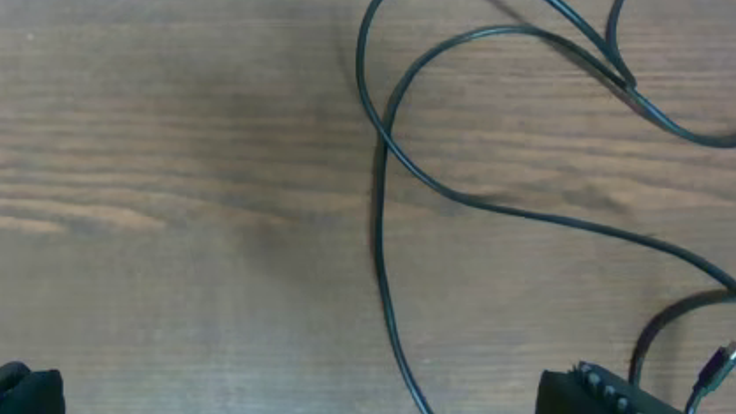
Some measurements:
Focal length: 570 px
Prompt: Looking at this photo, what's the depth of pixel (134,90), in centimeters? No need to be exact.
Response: 35 cm.

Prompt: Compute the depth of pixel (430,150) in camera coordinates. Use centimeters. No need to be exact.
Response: It's about 36 cm away.

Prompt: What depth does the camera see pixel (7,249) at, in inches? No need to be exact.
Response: Around 13 in.

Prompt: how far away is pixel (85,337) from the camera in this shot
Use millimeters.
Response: I'd estimate 310 mm.

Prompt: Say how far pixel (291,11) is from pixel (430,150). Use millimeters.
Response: ~133 mm

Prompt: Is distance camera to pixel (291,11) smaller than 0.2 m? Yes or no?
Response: no

